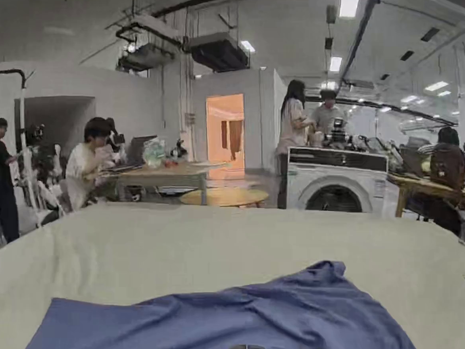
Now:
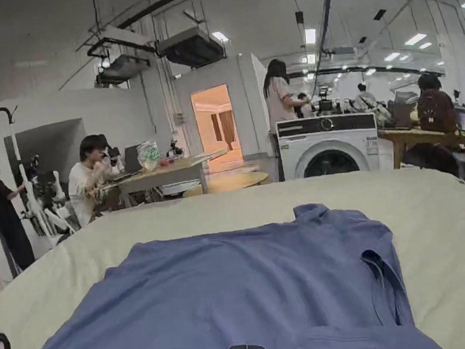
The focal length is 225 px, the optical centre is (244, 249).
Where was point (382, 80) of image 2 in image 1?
[394, 120]
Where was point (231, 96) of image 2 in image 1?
[246, 107]
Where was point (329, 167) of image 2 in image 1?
[331, 200]
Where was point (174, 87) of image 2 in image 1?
[192, 86]
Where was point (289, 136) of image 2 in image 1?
[299, 163]
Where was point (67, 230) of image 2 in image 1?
[57, 208]
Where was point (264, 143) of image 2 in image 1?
[268, 159]
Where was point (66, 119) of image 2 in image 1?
[79, 95]
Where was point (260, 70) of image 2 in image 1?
[280, 87]
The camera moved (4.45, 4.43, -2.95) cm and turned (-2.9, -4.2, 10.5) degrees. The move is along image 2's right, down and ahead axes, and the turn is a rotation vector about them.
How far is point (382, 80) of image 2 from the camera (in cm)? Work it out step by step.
Same point in image 1: (394, 120)
Lens distortion: too large to triangulate
Depth: about 491.5 cm
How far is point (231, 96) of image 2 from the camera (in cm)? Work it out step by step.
Same point in image 1: (246, 107)
Lens distortion: too large to triangulate
Depth: about 515.2 cm
